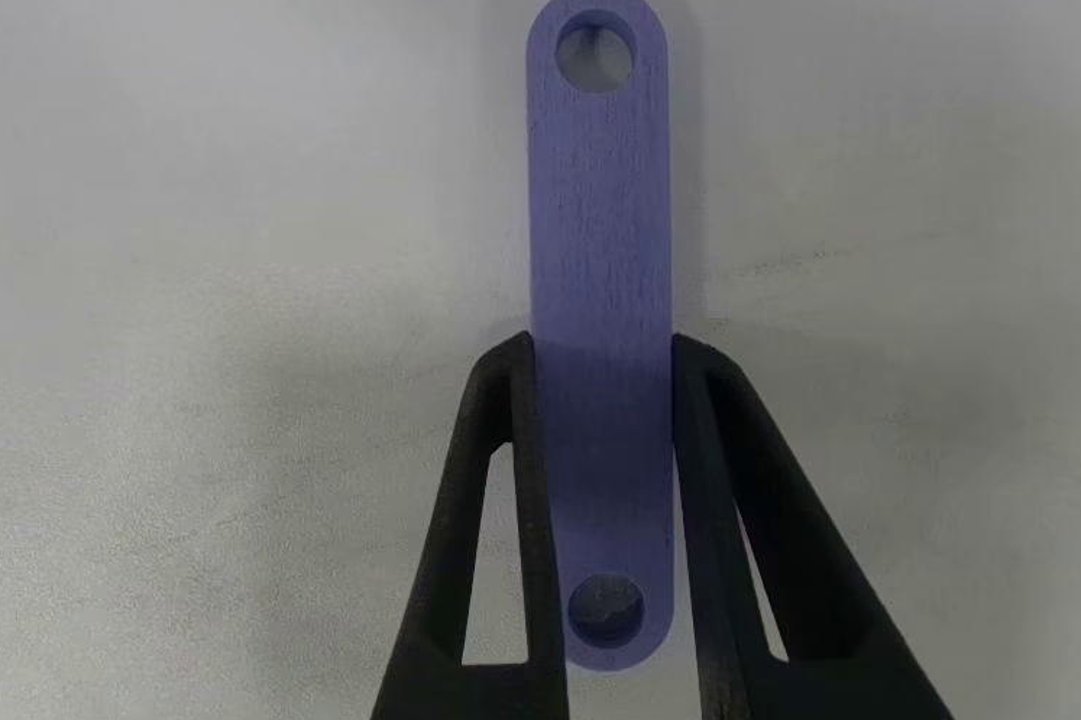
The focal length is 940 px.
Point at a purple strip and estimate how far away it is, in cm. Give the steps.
Pixel: (595, 129)
Opposite edges: (531, 327), (670, 325)
Span in the image = sqrt((670 - 531)^2 + (327 - 325)^2) = 139 px
Actual span: about 1.7 cm
Depth = focal length * actual span / span in the image = 940 * 1.7 / 139 = 11.5 cm
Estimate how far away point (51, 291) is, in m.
0.13
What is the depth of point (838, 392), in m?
0.13
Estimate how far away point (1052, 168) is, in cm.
12.4
